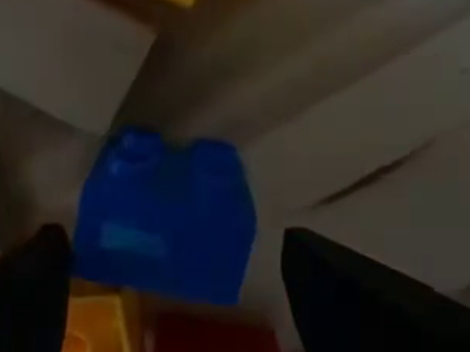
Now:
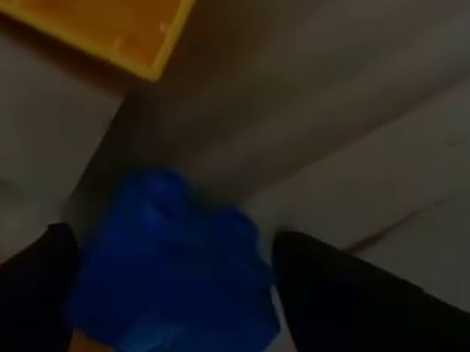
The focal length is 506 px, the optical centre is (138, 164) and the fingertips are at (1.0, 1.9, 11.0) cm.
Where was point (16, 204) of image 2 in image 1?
[54, 144]
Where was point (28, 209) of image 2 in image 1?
[67, 146]
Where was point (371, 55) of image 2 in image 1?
out of view
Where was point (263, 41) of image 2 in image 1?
out of view
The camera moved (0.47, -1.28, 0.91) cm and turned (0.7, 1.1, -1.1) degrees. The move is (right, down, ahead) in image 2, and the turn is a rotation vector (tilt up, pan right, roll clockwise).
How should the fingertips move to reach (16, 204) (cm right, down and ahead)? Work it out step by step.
Match in image 1: (54, 144)
Lens distortion: small
Corrected for the turn = (54, 144) rotated by (-0.7, -1.1, 1.1) degrees = (44, 148)
Shift in y = 148 - 204 = -56 px
Pixels from centre = 148 - 164 = -16 px
Depth = (focal length × move down - pixels from centre × move ahead) / shift = (506 × (-1.28) - (-16) × 0.91) / (-56) = (-647.68 - (-14.56)) / (-56) = -633.12 / (-56) = 11.3 cm
Right of the camera = (x - centre x) × depth / focal length = (16 - 138) × 11.3 / 506 = -2.7 cm
Down from the camera = (y - centre y) × depth / focal length = (204 - 164) × 11.3 / 506 = 0.9 cm
From the fingertips = (right, down, depth) - fingertips = (-2.7, 0.9, 11.3) - (1.0, 1.9, 11.0) = (-3.7, -1.0, 0.3) cm
Would the fingertips close on that exact spot? maybe
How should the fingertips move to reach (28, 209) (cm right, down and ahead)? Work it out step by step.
Match in image 1: (67, 146)
Lens distortion: small
Corrected for the turn = (67, 146) rotated by (-0.7, -1.1, 1.1) degrees = (57, 151)
Shift in y = 151 - 209 = -58 px
Pixels from centre = 151 - 164 = -13 px
Depth = (focal length × move down - pixels from centre × move ahead) / shift = (506 × (-1.28) - (-13) × 0.91) / (-58) = (-647.68 - (-11.83)) / (-58) = -635.85 / (-58) = 11.0 cm
Right of the camera = (x - centre x) × depth / focal length = (28 - 138) × 11.0 / 506 = -2.4 cm
Down from the camera = (y - centre y) × depth / focal length = (209 - 164) × 11.0 / 506 = 1.0 cm
From the fingertips = (right, down, depth) - fingertips = (-2.4, 1.0, 11.0) - (1.0, 1.9, 11.0) = (-3.4, -0.9, 0.0) cm
Would the fingertips close on that exact spot? maybe
